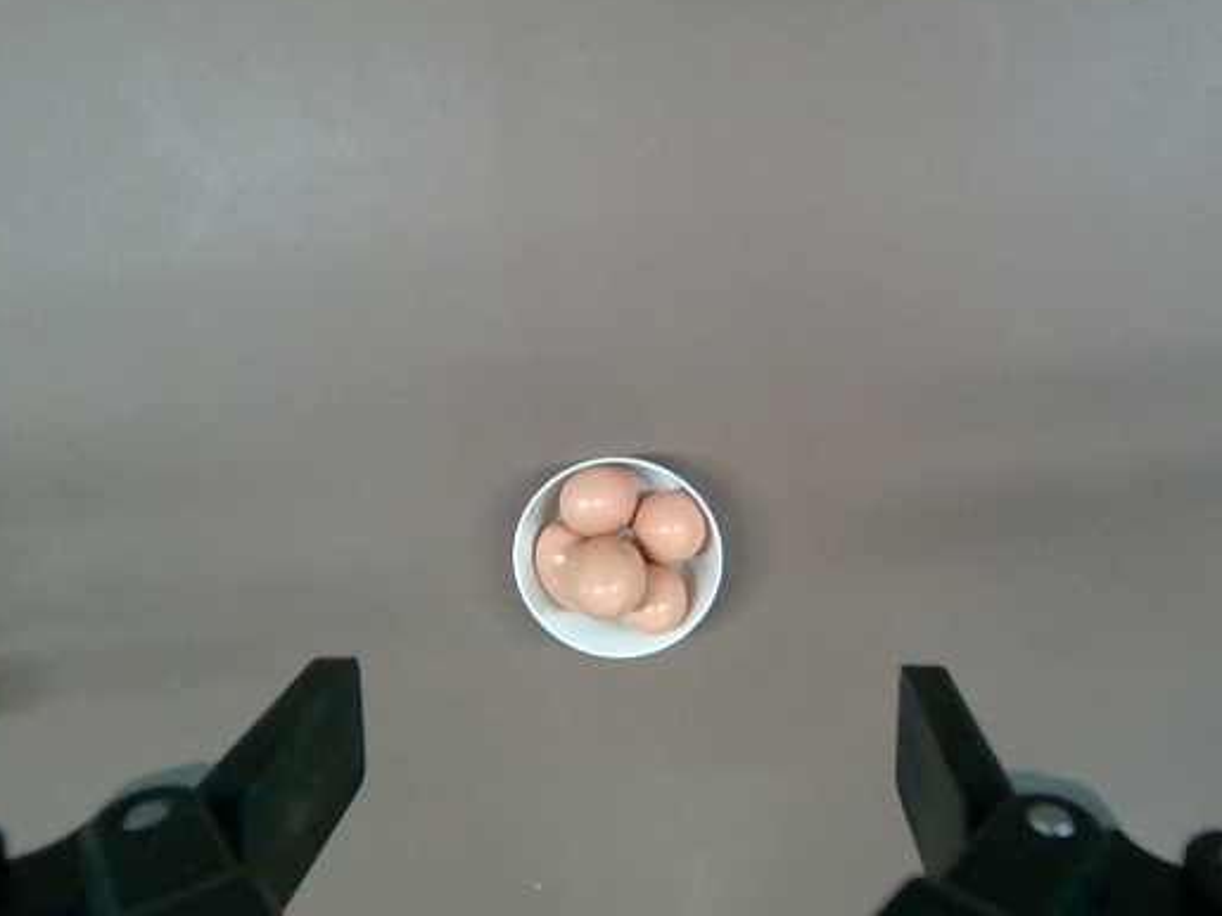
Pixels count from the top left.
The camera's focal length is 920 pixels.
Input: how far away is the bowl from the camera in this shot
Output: 53.3 cm.
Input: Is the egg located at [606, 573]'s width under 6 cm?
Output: Yes.
